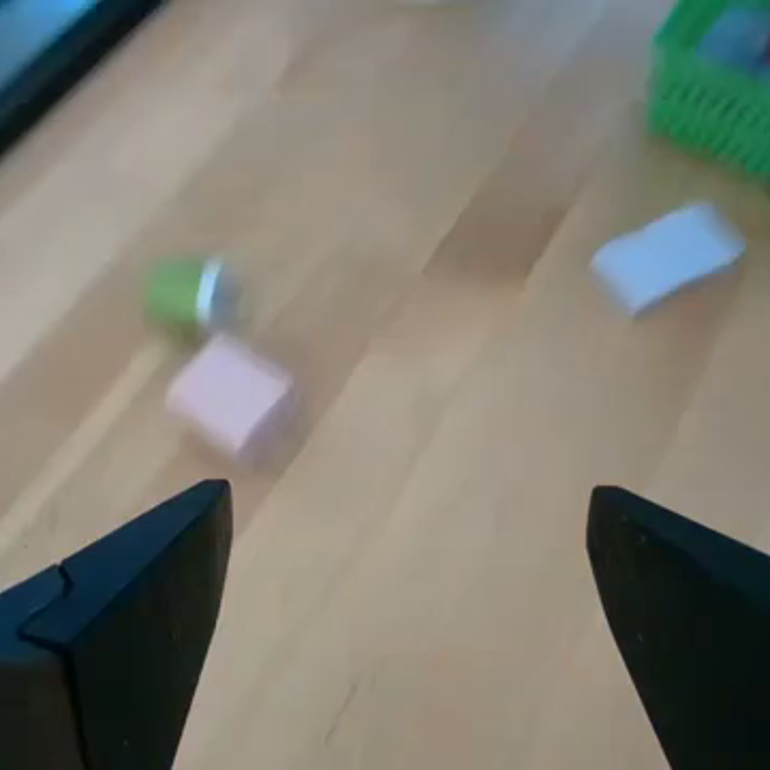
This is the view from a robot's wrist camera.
### Does the pink block at (229, 388) come before or after the image centre in a right-to-left scan?
a) after
b) before
a

### If something struck the pink block at (229, 388) on its right as seen in the photo, would the pink block at (229, 388) move toward the middle or the edge of the frame?
a) the edge
b) the middle
a

